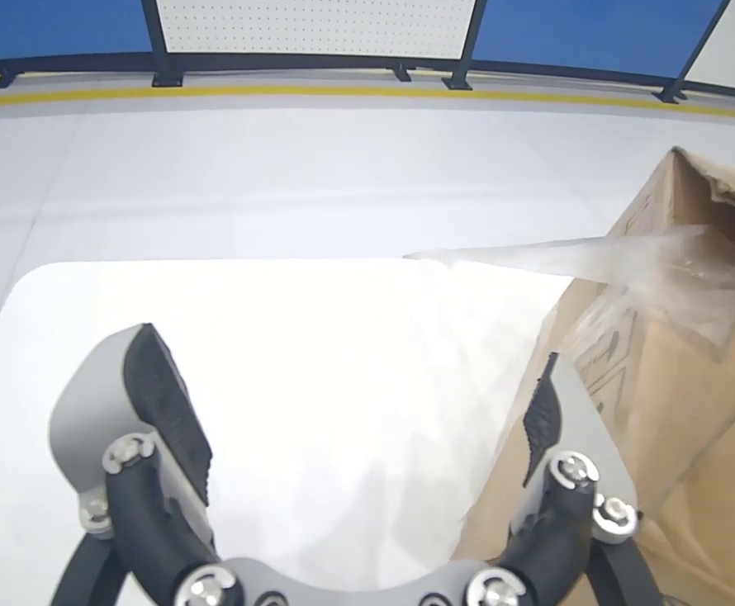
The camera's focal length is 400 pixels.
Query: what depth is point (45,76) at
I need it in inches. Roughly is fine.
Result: About 71 inches
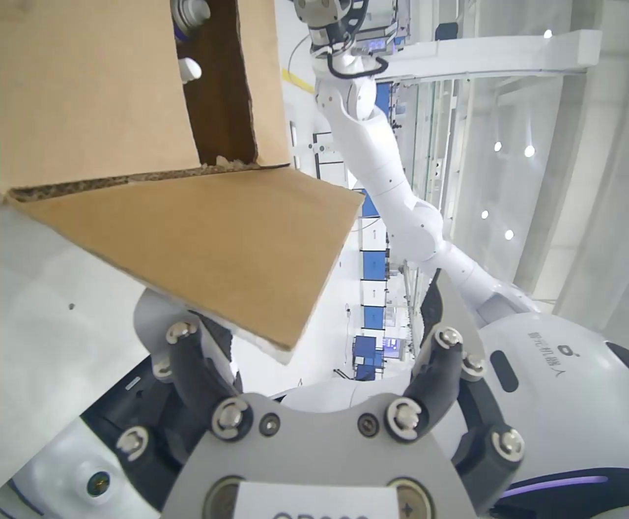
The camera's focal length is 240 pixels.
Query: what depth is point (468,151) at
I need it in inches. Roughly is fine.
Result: About 237 inches
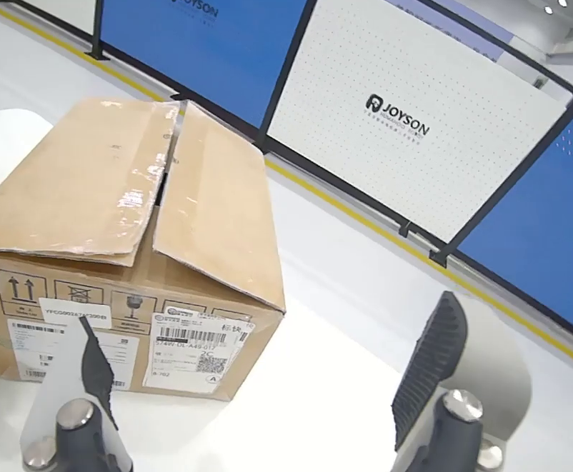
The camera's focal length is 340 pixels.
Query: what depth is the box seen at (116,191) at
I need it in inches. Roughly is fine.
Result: About 11 inches
